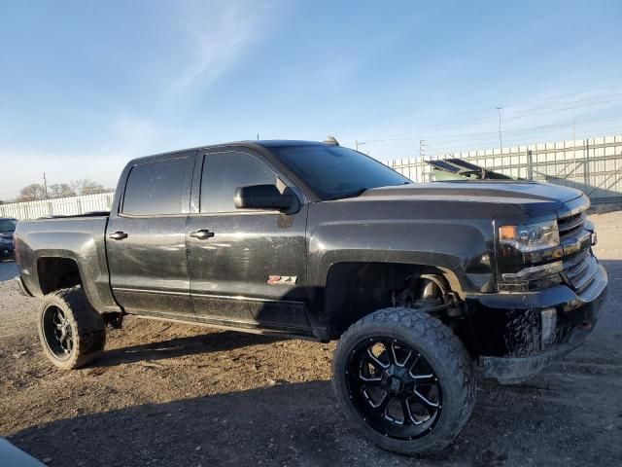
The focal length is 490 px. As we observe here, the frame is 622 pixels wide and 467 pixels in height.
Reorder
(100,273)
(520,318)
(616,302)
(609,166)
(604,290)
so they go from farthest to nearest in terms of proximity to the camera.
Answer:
1. (609,166)
2. (616,302)
3. (100,273)
4. (604,290)
5. (520,318)

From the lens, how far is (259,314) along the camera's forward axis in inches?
143

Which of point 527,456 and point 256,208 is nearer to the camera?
point 527,456

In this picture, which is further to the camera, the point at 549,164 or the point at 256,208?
the point at 549,164

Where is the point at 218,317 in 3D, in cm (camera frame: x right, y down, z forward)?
(-75, 67, 393)

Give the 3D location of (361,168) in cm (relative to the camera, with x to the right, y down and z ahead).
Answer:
(43, -56, 425)

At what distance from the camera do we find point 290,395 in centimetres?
383

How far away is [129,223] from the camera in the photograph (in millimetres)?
4410

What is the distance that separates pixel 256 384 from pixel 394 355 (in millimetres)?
1580

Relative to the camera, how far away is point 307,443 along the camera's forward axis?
3.10 metres

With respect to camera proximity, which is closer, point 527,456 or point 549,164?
point 527,456

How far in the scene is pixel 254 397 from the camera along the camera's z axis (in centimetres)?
386

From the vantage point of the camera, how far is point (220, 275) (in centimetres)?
378

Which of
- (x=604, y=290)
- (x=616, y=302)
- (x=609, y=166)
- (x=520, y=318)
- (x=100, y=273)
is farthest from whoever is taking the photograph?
(x=609, y=166)

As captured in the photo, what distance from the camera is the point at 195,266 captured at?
3910mm

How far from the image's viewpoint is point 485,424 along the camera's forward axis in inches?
126

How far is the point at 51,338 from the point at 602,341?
5.43 meters

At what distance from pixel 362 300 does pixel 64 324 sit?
324cm

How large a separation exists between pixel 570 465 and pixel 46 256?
485cm

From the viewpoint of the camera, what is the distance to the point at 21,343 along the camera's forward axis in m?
5.88

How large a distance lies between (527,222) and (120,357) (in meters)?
4.30

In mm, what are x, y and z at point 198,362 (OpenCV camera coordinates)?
(-1098, 1260, 4793)

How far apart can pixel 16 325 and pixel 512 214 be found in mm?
6791
